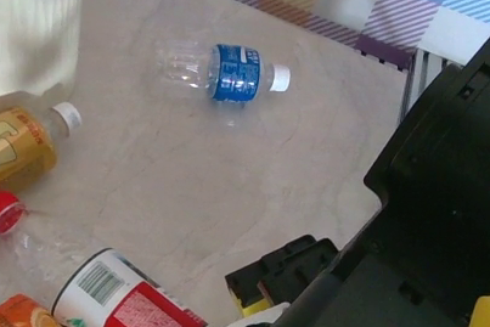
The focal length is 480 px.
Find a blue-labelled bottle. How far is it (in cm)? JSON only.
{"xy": [223, 72], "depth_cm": 51.8}
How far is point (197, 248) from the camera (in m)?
0.424
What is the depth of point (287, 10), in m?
0.790
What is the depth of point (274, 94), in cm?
59.4
